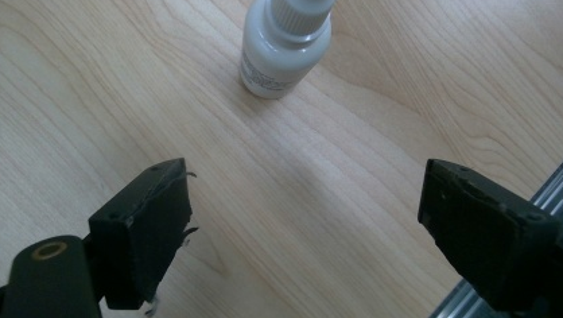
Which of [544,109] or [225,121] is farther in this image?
[544,109]

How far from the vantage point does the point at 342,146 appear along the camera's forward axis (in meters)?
0.155

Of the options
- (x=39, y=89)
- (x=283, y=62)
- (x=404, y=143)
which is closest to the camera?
(x=283, y=62)

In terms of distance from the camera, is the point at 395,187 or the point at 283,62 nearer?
the point at 283,62

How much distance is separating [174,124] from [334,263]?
107 millimetres

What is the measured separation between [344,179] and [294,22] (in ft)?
0.296

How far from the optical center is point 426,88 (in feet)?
0.540

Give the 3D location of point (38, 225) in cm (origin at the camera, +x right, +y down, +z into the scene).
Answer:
(-10.9, 3.0, 13.0)

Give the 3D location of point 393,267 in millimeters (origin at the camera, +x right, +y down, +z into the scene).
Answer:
(61, 59, 159)

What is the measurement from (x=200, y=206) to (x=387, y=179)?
0.326 feet

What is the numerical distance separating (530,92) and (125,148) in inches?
9.09

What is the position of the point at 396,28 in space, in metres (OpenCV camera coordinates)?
(0.064, -0.073, 0.162)

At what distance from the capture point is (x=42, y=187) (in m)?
0.130

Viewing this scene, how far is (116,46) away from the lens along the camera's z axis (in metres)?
0.137

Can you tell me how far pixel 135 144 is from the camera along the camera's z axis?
137 millimetres

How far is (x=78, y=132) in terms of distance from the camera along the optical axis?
133 mm

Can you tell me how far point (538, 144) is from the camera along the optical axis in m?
0.177

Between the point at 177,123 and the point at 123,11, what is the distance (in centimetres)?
5.9

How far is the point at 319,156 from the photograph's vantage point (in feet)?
0.502

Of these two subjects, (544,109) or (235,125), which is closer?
(235,125)

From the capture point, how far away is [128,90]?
137 millimetres

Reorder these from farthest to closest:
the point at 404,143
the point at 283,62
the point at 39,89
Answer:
the point at 404,143, the point at 39,89, the point at 283,62

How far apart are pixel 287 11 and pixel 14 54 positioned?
0.426 feet
